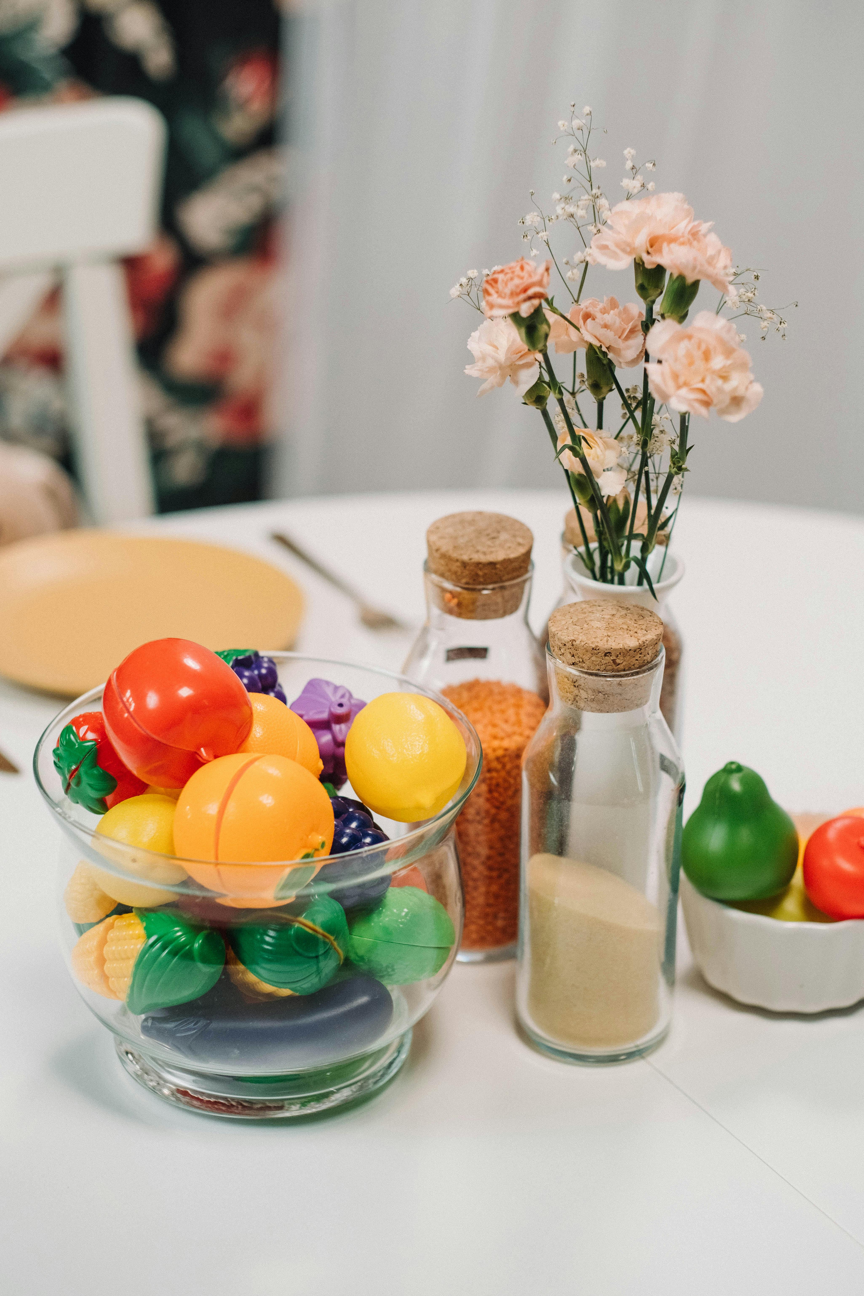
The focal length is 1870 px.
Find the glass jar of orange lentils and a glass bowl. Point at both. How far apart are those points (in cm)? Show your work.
Glass jar of orange lentils: pixel (490, 695), depth: about 84.7 cm
Glass bowl: pixel (263, 928), depth: about 69.3 cm
Difference in the image plane: about 12.2 cm
Depth difference = 84.7 - 69.3 = 15.4 cm
Straight-line distance = sqrt(difference in the image plane^2 + depth difference^2) = sqrt(12.2^2 + 15.4^2) = 19.6 cm
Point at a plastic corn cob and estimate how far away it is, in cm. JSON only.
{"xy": [149, 959], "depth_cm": 70.1}
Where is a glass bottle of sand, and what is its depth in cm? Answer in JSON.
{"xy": [599, 841], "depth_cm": 76.4}
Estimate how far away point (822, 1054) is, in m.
0.81
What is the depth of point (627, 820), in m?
0.76
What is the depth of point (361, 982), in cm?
72.5
